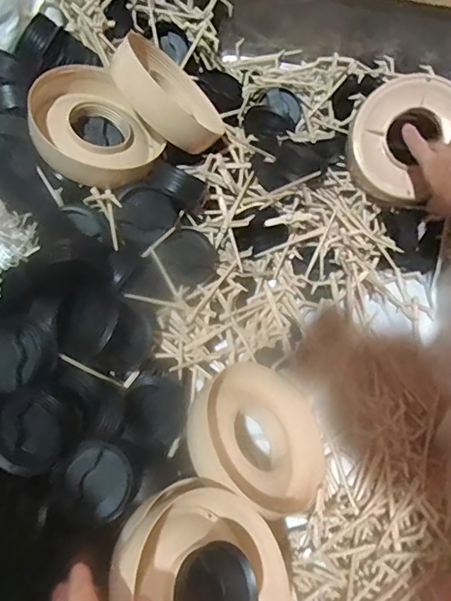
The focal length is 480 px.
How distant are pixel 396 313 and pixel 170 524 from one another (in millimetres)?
412

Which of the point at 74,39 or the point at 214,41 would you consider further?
the point at 214,41

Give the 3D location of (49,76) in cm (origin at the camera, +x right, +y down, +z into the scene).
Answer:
(-20.6, -26.1, 56.0)

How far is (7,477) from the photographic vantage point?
43.0 centimetres

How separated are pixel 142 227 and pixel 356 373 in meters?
0.31

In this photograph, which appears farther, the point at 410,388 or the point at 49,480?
the point at 410,388

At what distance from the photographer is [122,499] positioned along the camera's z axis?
449mm

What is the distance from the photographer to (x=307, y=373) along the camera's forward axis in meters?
0.58

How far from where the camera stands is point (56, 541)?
1.361ft

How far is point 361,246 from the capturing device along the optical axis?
62.9 centimetres

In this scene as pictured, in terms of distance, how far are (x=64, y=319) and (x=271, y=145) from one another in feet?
1.24

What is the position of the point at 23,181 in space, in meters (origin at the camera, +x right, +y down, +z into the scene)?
(-0.235, -0.138, 0.556)

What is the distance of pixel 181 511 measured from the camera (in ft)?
1.43

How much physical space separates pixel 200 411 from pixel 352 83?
1.734 ft

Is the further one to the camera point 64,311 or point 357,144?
point 357,144

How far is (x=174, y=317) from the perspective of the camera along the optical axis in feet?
1.89

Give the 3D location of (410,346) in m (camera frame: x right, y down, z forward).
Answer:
(0.250, 0.063, 0.646)

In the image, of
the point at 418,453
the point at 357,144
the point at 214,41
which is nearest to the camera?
the point at 418,453

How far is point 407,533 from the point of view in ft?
1.70

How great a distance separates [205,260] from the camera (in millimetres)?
591

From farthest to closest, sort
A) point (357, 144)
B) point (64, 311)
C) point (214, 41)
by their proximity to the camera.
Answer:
point (214, 41) → point (357, 144) → point (64, 311)

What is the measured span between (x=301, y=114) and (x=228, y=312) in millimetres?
352

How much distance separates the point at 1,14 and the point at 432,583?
2.688ft
